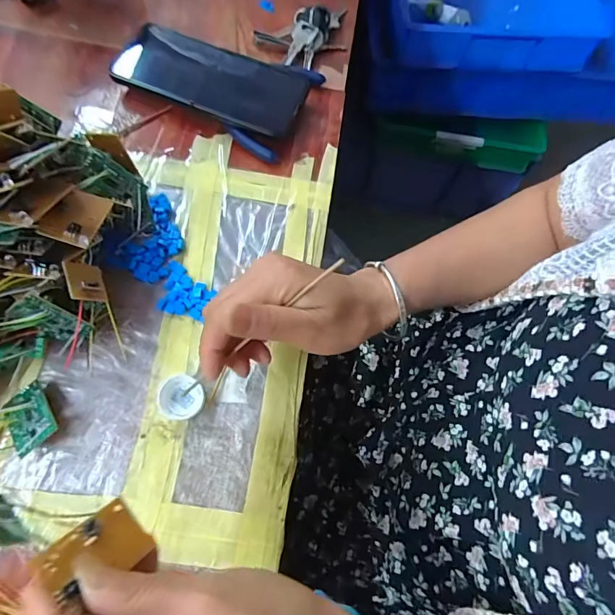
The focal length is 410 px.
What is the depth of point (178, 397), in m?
0.288
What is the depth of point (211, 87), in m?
0.383
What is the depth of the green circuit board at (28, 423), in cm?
27.6
